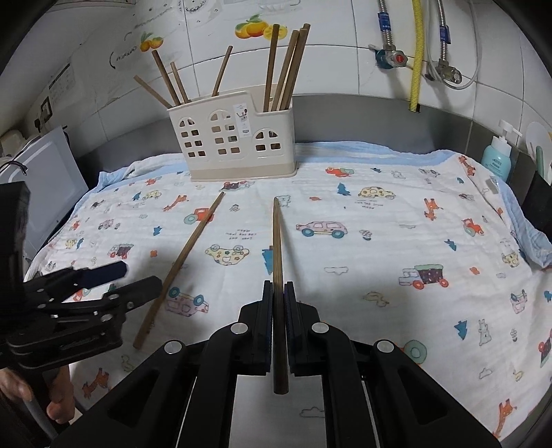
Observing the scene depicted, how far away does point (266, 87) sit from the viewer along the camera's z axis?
0.218 m

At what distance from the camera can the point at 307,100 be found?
34.3cm

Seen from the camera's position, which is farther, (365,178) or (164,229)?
(365,178)

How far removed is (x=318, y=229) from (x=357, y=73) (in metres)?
0.341

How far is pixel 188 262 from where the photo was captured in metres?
0.219

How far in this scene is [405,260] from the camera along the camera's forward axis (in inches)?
7.32

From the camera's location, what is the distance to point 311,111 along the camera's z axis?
14.08 inches

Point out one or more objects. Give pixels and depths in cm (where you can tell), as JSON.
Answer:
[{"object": "white cloth", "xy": [380, 248], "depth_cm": 20.1}, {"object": "yellow hose", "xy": [416, 55]}, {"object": "white appliance", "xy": [45, 179]}, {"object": "teal pump bottle", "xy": [497, 155]}]

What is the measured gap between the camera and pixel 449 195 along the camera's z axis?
0.250 metres

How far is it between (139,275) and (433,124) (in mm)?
596

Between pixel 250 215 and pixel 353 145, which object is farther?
pixel 353 145

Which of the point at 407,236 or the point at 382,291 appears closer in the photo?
the point at 382,291

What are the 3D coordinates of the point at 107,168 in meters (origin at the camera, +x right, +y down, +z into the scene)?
(-0.498, -0.198, 0.461)

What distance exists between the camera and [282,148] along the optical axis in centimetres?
29.6

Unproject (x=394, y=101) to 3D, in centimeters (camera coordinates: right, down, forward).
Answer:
(23.8, -26.7, 31.4)

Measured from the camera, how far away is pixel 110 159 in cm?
44.1

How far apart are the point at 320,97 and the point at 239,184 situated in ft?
0.767

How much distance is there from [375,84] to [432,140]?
0.181 metres
